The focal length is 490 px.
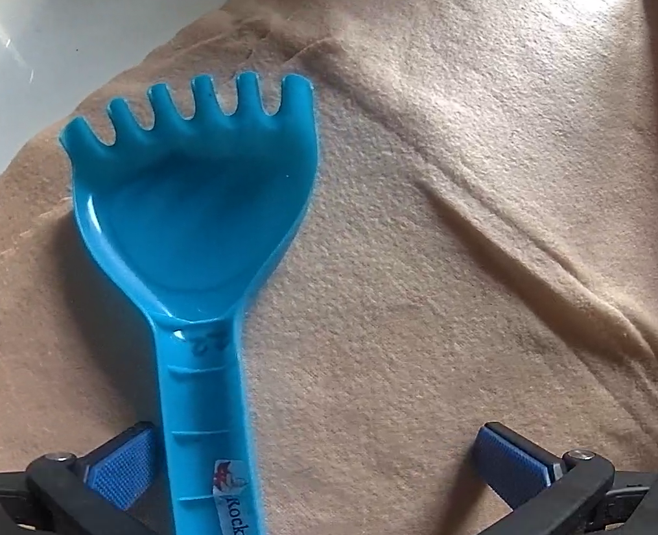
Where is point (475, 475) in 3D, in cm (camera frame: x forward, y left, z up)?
(14.2, -4.8, -6.7)

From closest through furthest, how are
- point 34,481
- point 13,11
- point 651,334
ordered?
point 34,481 → point 651,334 → point 13,11

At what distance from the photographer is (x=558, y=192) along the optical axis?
17.7 cm

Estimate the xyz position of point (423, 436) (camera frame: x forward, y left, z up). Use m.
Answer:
(0.147, -0.031, -0.054)

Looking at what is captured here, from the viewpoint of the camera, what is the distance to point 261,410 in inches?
5.87

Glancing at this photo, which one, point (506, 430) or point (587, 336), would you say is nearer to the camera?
point (506, 430)

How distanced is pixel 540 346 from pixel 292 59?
0.499ft

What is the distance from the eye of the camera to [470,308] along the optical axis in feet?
0.528

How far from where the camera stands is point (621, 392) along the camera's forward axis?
0.151 metres

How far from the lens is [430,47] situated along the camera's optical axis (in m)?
0.201

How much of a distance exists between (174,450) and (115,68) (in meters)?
0.177

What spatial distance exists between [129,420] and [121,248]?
0.059 metres

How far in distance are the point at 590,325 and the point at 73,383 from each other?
0.614 ft

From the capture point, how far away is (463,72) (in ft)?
0.645

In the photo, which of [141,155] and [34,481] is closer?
[34,481]

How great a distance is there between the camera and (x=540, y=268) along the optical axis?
16.2 centimetres

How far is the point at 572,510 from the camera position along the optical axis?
7.0 centimetres

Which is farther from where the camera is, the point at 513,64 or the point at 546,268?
the point at 513,64

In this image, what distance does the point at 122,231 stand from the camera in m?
0.156

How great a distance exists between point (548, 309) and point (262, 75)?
146 millimetres

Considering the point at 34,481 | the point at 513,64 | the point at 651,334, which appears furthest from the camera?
the point at 513,64

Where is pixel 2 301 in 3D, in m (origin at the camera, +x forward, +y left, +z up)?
(0.160, 0.129, -0.011)

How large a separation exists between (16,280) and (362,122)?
0.494 ft
